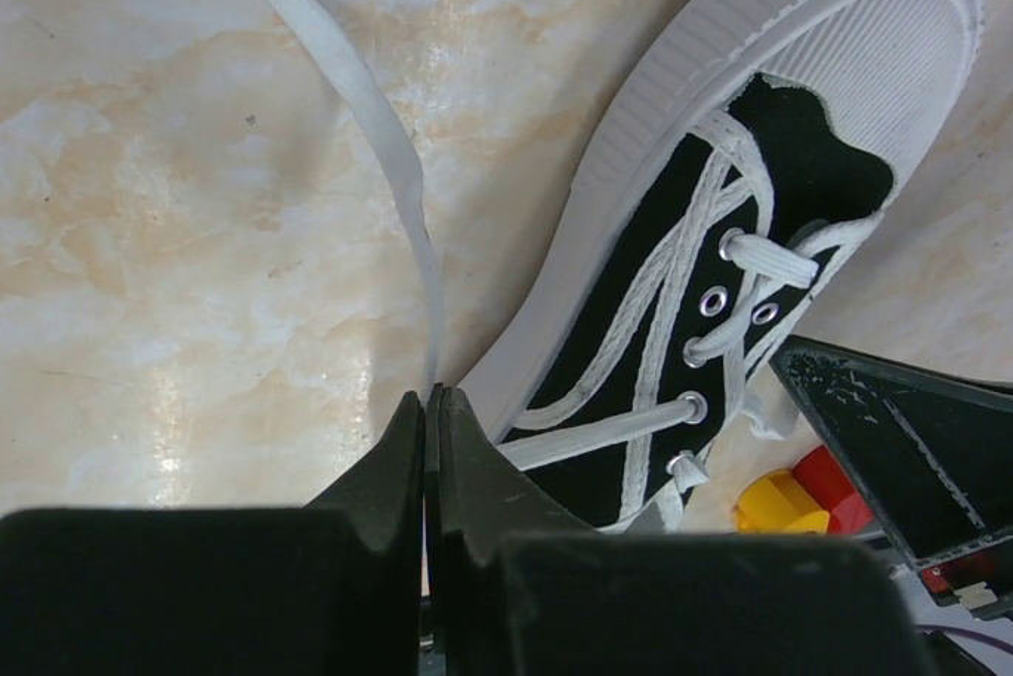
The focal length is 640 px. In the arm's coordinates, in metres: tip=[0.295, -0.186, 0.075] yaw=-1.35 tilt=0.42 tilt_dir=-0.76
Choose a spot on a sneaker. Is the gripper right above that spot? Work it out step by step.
Sneaker: at (784, 99)
Going straight down, the gripper lands at: (366, 270)
Error right in the picture ~ 0.096 m
Error up in the picture ~ 0.055 m
Picture right, in the arm's axes = (cos(yaw), sin(yaw)) = (cos(-1.35), sin(-1.35)) = (0.219, -0.976)
Picture up, in the arm's axes = (-sin(yaw), cos(yaw)) = (0.976, 0.219)
Move = error right * picture right + error up * picture up = 0.096 * (0.219, -0.976) + 0.055 * (0.976, 0.219) = (0.075, -0.082) m
Goal = tip + move = (0.295, -0.186) + (0.075, -0.082) = (0.370, -0.268) m
Distance to move = sqrt(0.075**2 + (-0.082)**2) = 0.111 m
Lined up (within 0.02 m)? 0.111 >= 0.02, so no
